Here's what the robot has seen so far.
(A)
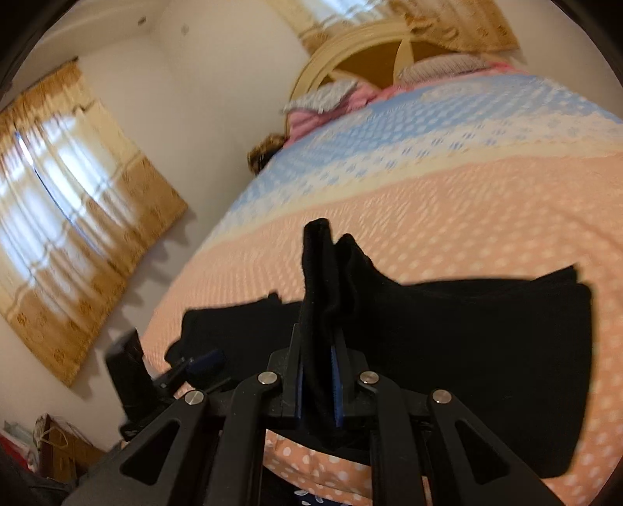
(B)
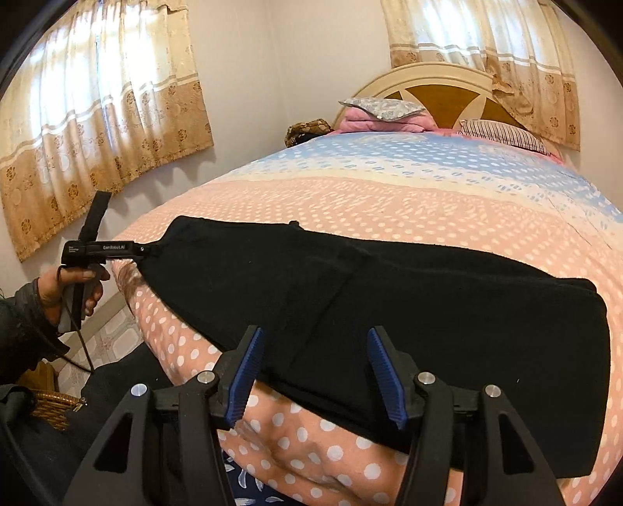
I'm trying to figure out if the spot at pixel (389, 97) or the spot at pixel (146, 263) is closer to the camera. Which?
The spot at pixel (146, 263), by the look of it.

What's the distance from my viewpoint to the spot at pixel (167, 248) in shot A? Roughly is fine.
About 1.55 m.

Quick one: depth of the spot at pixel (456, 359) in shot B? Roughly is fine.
It's about 0.11 m away.

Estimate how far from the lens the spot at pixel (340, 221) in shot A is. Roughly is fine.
About 0.39 m from the camera.

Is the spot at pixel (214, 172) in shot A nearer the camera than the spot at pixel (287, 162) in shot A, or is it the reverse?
Looks like the spot at pixel (287, 162) in shot A.

